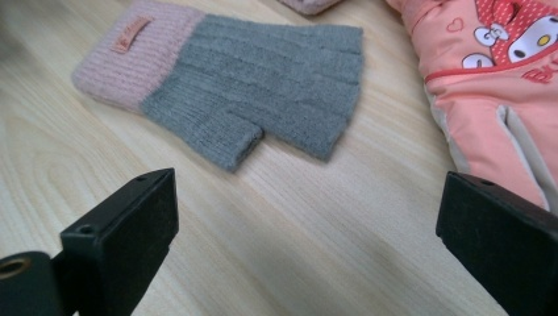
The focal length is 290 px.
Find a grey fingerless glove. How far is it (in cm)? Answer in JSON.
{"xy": [263, 79], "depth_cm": 16.4}
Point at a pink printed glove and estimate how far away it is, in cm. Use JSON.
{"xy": [500, 73], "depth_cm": 12.6}
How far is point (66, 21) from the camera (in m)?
0.21
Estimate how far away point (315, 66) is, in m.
0.17
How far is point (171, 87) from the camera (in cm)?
16.4
